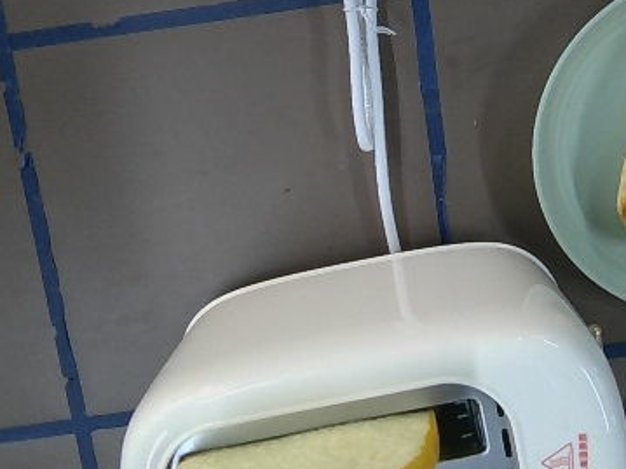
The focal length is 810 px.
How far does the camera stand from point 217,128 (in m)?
0.487

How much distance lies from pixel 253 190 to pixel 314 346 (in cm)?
15.3

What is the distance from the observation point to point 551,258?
483 mm

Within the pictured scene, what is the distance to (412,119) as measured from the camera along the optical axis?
1.556 ft

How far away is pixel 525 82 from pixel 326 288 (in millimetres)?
168

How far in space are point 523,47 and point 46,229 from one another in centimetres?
30.7

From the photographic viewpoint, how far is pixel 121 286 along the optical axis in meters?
0.513

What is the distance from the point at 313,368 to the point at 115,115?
0.225m

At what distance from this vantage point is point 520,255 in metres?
0.457

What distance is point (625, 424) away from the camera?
1.121 feet

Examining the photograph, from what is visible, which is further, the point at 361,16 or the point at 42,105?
the point at 42,105

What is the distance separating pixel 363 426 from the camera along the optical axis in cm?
34.3

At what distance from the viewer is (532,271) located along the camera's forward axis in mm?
430

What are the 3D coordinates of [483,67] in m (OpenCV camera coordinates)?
(0.100, -0.099, 0.464)

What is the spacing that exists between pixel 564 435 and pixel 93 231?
30.6 cm

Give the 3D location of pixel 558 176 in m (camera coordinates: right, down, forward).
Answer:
(0.145, -0.034, 0.463)

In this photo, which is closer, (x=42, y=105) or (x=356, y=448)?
(x=356, y=448)

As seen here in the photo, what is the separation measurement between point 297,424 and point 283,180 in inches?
7.08

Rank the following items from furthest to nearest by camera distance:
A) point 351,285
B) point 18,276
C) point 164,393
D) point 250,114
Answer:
point 18,276 → point 250,114 → point 351,285 → point 164,393

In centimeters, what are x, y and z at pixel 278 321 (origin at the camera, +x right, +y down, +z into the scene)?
(-1.7, 4.3, 41.0)

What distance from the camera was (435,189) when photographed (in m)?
0.482

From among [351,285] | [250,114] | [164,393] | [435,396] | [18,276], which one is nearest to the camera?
[435,396]
